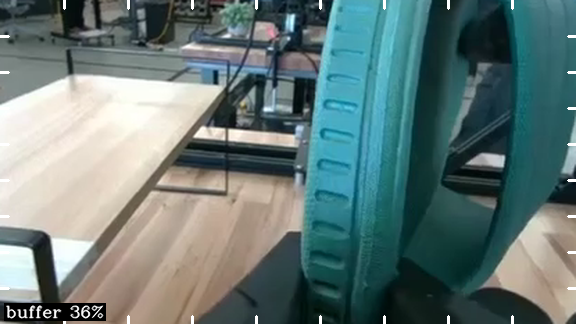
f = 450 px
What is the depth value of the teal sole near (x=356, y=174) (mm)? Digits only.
80
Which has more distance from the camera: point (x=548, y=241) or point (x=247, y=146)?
point (x=247, y=146)
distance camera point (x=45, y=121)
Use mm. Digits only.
400
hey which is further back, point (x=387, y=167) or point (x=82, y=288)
point (x=82, y=288)
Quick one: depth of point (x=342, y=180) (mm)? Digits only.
81
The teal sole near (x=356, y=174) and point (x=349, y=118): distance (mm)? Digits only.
10
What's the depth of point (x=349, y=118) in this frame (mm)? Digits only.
81
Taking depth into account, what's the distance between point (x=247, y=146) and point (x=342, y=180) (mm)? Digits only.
659
